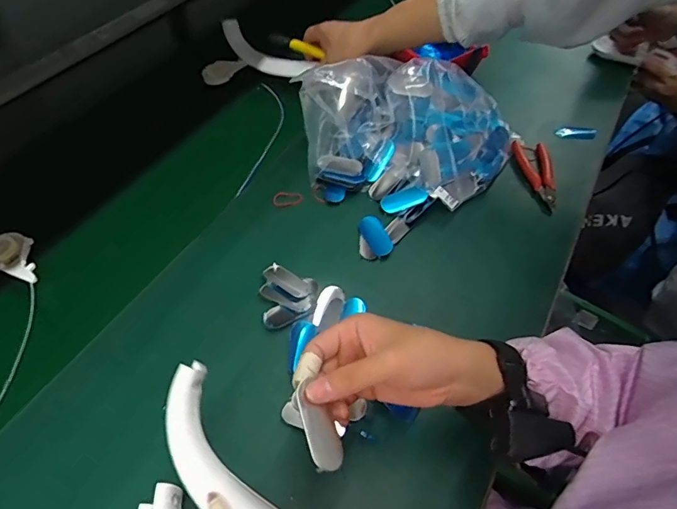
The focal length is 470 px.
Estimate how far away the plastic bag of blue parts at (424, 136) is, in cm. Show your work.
Opposite edges: (305, 133), (510, 133)
Real span across the line of sight ≈ 25.8 cm
Apparent span = 510 − 305 = 205 px
Depth = focal length × real span ÷ apparent span = 470 × 25.8 ÷ 205 = 59.2 cm
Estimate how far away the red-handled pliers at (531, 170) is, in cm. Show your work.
Opposite edges: (513, 138), (554, 207)
Real span across the line of sight ≈ 10.8 cm
Apparent span = √((554 − 513)² + (207 − 138)²) = 80 px
Depth = focal length × real span ÷ apparent span = 470 × 10.8 ÷ 80 = 63.5 cm
